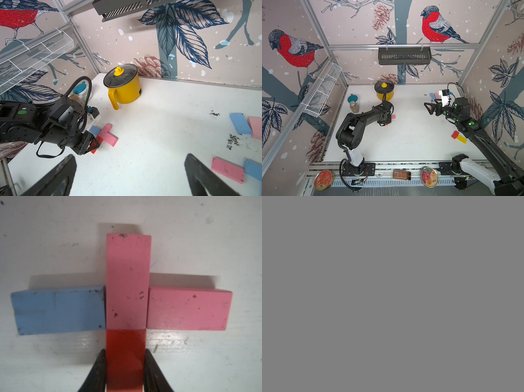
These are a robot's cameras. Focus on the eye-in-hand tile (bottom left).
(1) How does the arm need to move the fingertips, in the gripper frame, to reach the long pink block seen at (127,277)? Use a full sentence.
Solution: In the tool frame, the long pink block seen at (127,277) is offset from the fingertips by 0.2 centimetres to the right, 6.4 centimetres up and 0.4 centimetres forward.
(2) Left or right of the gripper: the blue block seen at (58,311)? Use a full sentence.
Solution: The blue block seen at (58,311) is positioned to the gripper's left.
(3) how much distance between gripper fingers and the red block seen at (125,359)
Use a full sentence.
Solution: Measured from the fingertips, the red block seen at (125,359) is 1.9 centimetres away.
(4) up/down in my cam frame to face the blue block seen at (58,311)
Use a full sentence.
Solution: The gripper, to aim squarely at the blue block seen at (58,311), must move in the image up.
